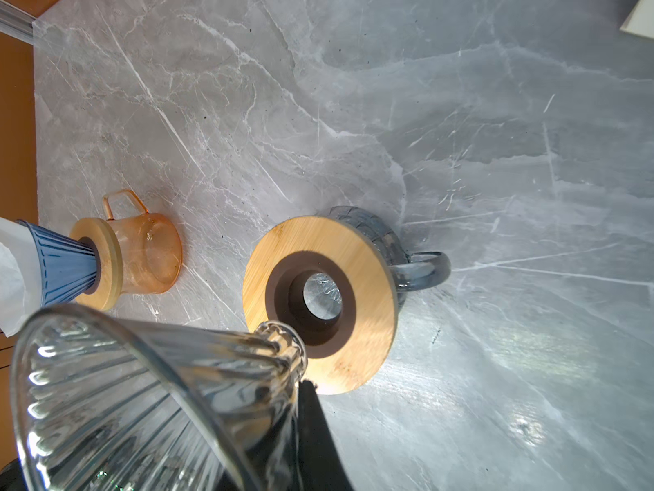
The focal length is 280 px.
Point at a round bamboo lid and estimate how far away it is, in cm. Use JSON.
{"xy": [369, 262], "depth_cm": 14.6}
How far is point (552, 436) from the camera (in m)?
0.20
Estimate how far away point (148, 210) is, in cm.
40.8
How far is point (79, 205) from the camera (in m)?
0.51
